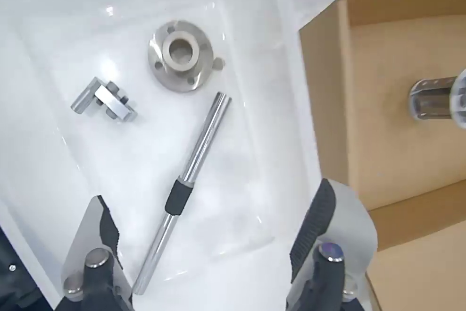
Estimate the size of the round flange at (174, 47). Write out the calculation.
Physical size ≈ 6.0 cm
Endpoints: (161, 26), (200, 86)
Size in the image = sqrt((200 - 161)^2 + (86 - 26)^2) = 72 px
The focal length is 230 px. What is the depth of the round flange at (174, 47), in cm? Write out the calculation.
Depth = focal length * physical size / size in the image = 230 * 6.0 / 72 = 19.2 cm
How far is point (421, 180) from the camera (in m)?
0.261
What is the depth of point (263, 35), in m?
0.212
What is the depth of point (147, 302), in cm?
25.3
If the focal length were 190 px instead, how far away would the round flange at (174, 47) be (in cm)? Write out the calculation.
Depth = focal length * physical size / size in the image = 190 * 6.0 / 72 = 15.8 cm
